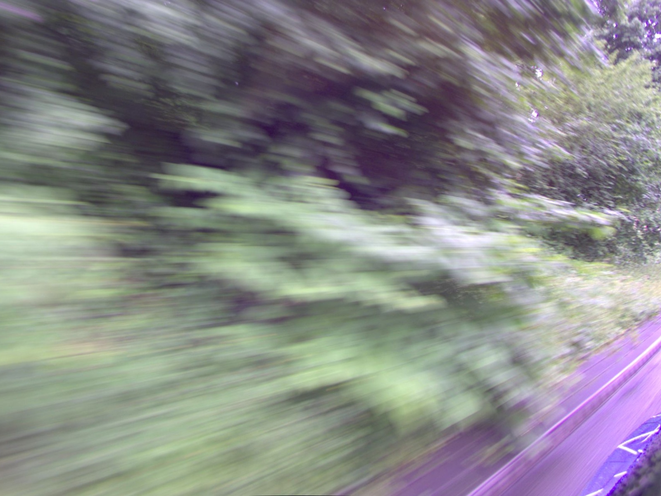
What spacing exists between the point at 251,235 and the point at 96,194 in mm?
2074

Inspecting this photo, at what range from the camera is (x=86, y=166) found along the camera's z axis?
3.81 metres

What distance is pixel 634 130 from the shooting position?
13285 millimetres

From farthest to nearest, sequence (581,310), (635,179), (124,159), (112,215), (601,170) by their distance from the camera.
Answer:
1. (635,179)
2. (601,170)
3. (581,310)
4. (124,159)
5. (112,215)

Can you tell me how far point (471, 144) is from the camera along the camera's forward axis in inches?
166

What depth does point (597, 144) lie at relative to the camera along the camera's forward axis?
13.9m

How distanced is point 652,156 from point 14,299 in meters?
16.9

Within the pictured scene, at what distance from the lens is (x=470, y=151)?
4.16 meters

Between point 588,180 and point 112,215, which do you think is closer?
point 112,215

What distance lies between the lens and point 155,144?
183 inches

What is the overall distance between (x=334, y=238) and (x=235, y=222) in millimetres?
1374

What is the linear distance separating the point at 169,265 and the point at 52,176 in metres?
1.32

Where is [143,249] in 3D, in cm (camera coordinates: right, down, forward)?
(-192, 1, 408)

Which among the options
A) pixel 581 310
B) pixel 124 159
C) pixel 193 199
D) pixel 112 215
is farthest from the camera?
pixel 581 310

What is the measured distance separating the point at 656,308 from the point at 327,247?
27.2 ft

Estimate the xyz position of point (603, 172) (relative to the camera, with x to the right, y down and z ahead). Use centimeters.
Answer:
(951, -256, 1505)

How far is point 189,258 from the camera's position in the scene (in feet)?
10.3

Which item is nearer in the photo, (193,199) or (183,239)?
(183,239)

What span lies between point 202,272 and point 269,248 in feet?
5.07

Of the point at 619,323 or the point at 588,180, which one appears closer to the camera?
the point at 619,323

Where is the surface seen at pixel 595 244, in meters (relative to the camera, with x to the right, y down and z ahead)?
(8.77, -0.10, 14.32)

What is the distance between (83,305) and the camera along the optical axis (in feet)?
10.8

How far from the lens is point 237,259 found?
98.8 inches
